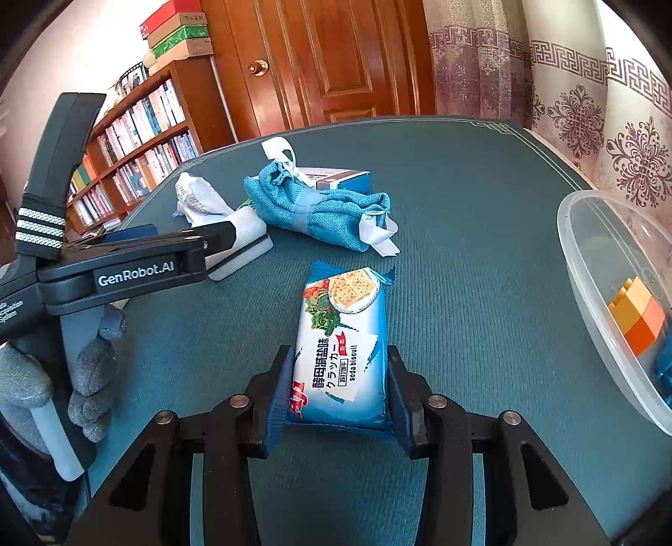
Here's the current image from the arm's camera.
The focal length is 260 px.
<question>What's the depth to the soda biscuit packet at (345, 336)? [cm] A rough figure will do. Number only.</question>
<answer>12</answer>
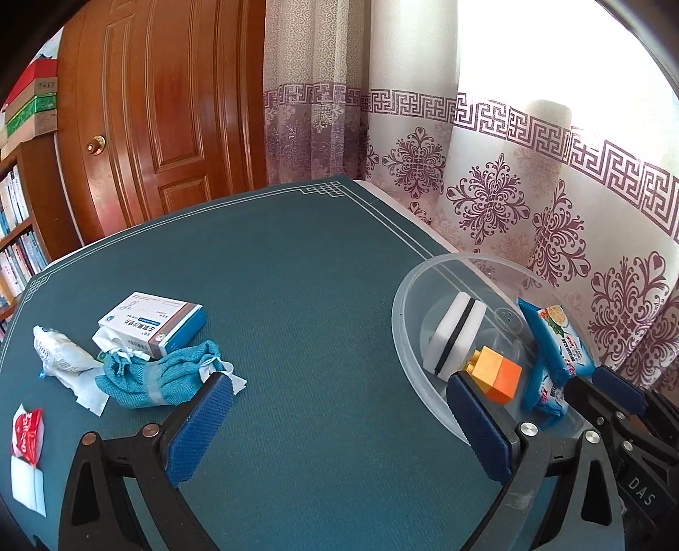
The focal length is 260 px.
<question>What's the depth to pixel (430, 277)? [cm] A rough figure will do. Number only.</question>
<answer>25</answer>
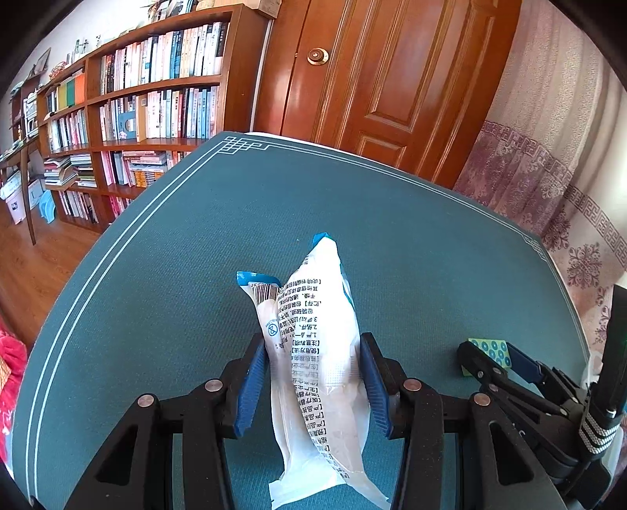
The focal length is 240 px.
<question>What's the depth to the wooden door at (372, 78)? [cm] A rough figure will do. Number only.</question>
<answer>62</answer>
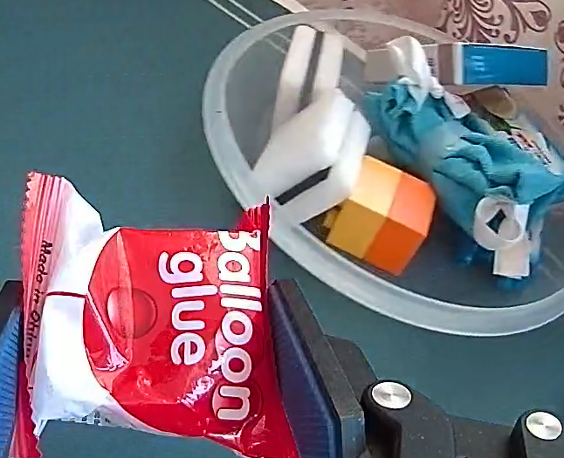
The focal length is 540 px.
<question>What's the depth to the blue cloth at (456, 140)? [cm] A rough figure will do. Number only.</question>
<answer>24</answer>
